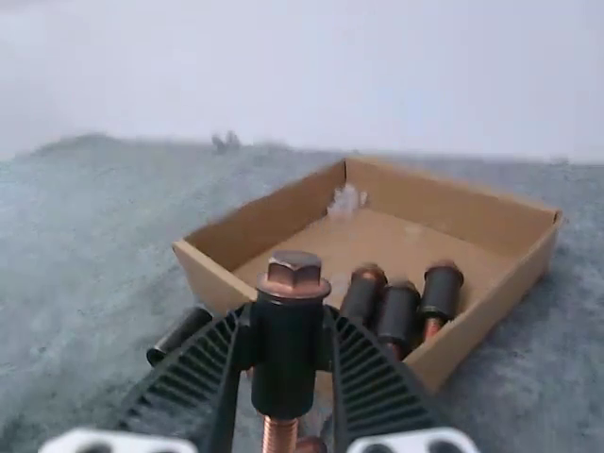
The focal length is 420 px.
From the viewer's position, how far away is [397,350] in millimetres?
193

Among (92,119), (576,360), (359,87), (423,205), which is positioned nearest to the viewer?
(576,360)

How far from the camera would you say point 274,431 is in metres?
0.12

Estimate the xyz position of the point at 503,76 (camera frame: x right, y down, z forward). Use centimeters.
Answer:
(16.5, -12.9, 36.7)

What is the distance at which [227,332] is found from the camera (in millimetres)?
106

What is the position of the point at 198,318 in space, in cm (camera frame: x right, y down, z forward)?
(-6.1, 4.9, 23.0)

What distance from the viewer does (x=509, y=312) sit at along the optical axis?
0.22 m

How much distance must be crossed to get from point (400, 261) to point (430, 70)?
0.696 feet

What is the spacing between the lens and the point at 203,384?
0.09 metres

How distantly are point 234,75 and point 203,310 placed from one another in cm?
33.6

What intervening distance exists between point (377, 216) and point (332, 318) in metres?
0.21

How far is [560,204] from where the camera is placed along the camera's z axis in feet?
1.03

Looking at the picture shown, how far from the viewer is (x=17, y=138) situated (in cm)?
75.8

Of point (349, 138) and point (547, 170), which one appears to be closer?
point (547, 170)

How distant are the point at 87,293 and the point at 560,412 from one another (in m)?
0.28

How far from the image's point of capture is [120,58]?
555 mm

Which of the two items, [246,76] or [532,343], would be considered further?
[246,76]
